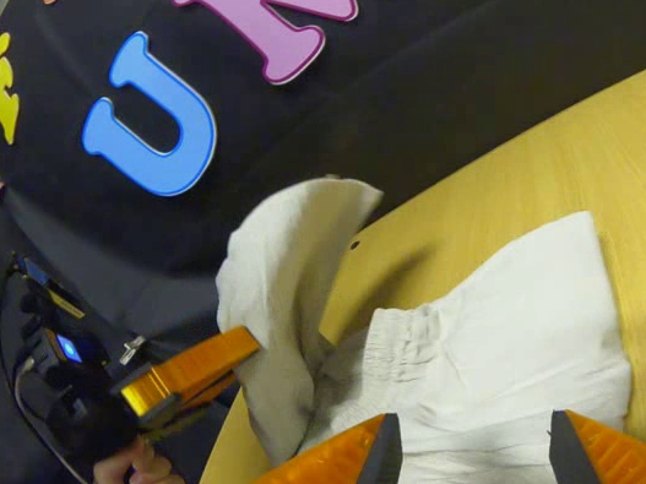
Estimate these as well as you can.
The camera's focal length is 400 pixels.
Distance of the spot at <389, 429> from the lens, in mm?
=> 129 mm
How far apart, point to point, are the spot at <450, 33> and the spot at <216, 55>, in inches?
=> 15.7 in
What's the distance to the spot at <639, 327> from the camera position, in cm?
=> 18.3 cm
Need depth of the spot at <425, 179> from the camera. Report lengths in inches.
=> 26.3 in
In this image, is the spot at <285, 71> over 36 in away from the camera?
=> no
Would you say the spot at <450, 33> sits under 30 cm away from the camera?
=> no
